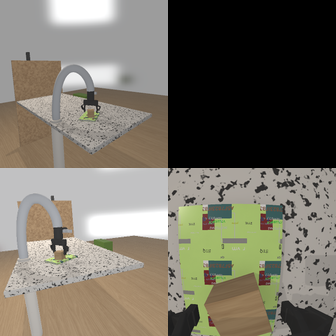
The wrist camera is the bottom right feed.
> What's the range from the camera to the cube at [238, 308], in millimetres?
123 millimetres
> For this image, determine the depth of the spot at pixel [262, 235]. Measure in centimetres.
17.1 centimetres
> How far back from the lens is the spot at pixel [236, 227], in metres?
0.167 metres
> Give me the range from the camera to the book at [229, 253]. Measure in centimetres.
17.1 centimetres
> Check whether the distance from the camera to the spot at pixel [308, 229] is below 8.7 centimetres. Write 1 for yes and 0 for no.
0
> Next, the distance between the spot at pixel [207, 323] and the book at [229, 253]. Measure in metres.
0.118 metres
